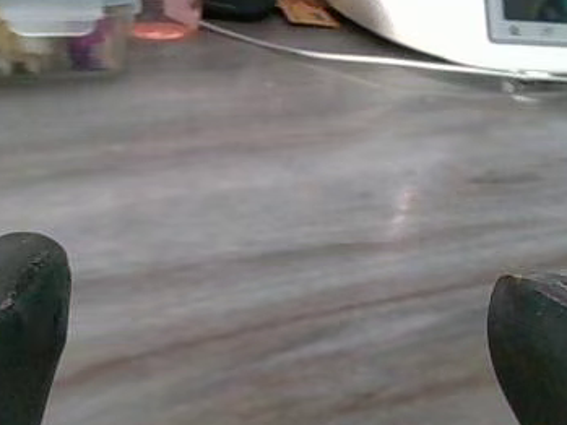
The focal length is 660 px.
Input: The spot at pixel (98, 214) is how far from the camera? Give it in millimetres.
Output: approximately 281mm
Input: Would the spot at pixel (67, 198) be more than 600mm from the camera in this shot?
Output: no
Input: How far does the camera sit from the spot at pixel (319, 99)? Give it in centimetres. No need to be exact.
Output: approximately 44cm
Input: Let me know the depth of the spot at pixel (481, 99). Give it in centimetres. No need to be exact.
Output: approximately 47cm
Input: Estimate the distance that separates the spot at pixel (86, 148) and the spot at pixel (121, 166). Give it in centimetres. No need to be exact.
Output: approximately 3cm
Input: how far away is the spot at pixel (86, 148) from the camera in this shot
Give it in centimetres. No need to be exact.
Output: approximately 34cm
